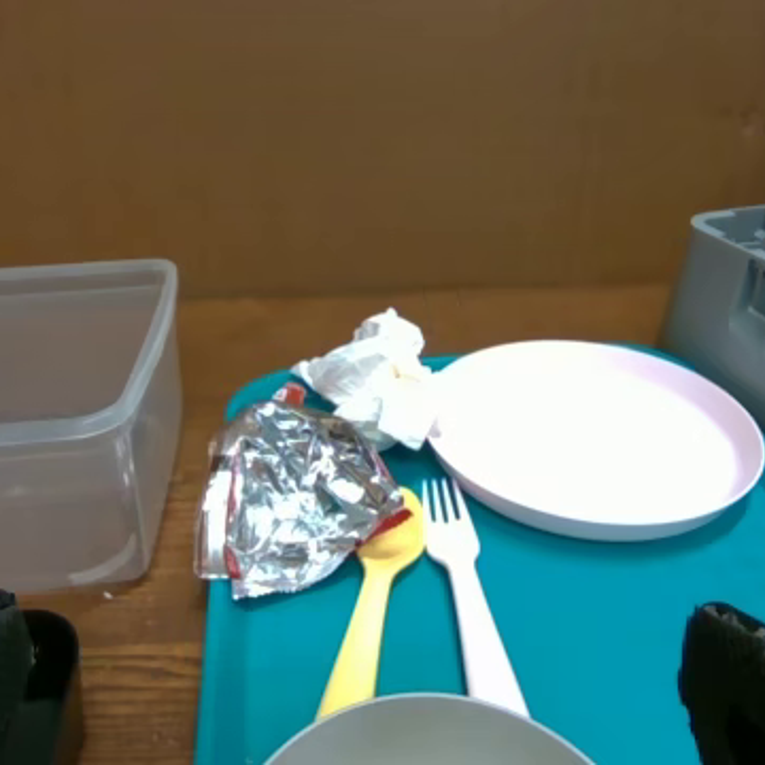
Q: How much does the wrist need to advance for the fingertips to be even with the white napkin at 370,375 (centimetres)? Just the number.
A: 27.3
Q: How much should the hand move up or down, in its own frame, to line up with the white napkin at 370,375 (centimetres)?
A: down by 9.0
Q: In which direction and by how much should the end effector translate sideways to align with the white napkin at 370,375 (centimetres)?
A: right by 0.7
